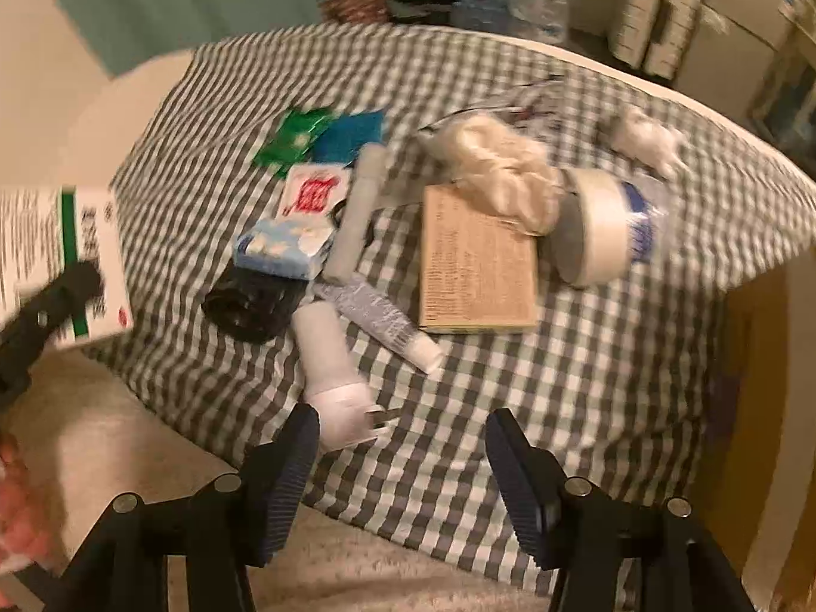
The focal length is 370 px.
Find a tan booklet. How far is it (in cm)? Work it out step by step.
Location: (477, 264)
Endpoints: (421, 257), (537, 261)
Apparent span = √((537 − 421)² + (261 − 257)²) = 116 px
Physical span ≈ 7.9 cm
Depth = focal length × physical span / apparent span = 370 × 7.9 / 116 = 25.2 cm
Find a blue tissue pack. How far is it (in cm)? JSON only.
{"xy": [283, 246], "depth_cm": 26.1}
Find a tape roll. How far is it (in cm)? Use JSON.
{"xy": [599, 228], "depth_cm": 20.0}
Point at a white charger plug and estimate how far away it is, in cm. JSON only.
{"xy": [334, 383], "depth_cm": 23.4}
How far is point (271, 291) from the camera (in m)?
0.26
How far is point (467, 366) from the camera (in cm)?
23.6
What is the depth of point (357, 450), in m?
0.23
